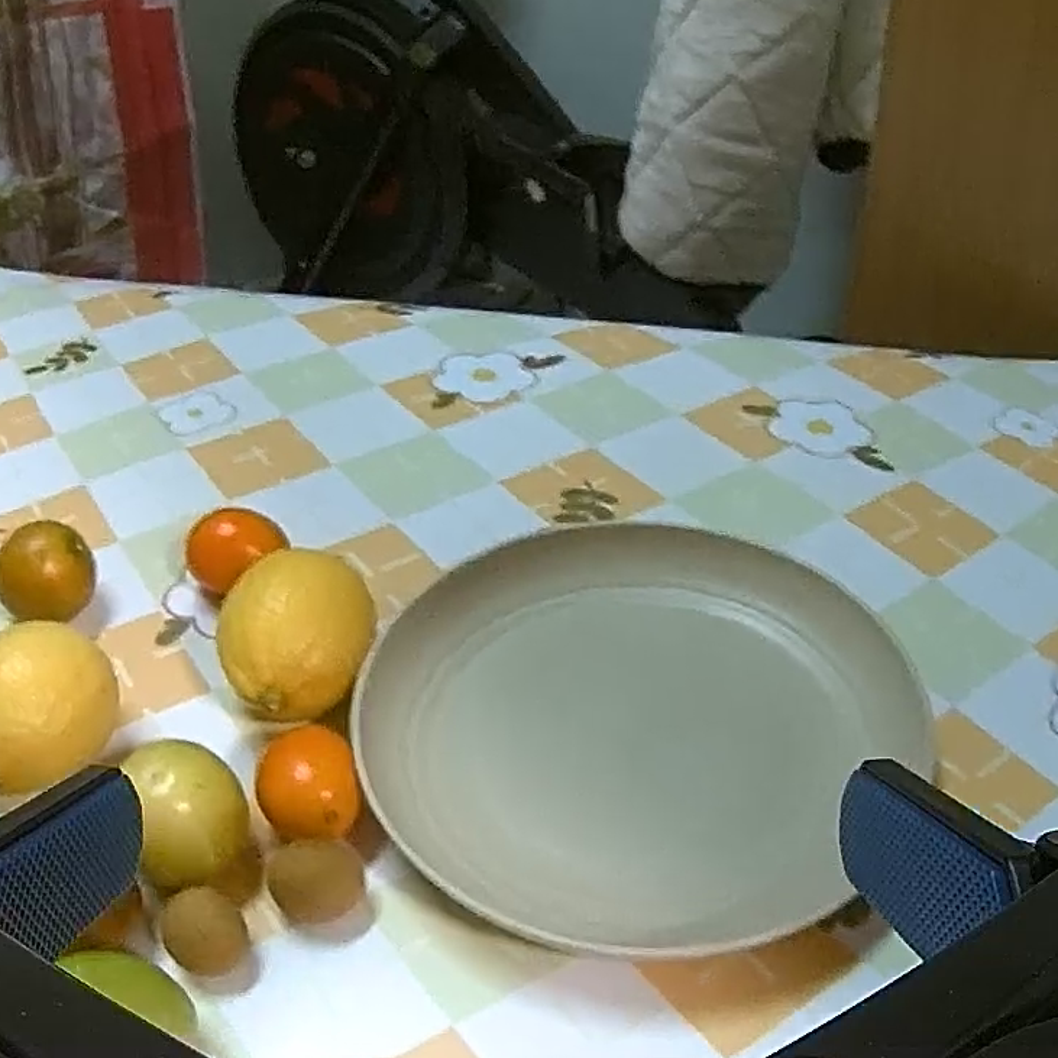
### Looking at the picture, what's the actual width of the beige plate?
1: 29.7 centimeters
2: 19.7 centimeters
2

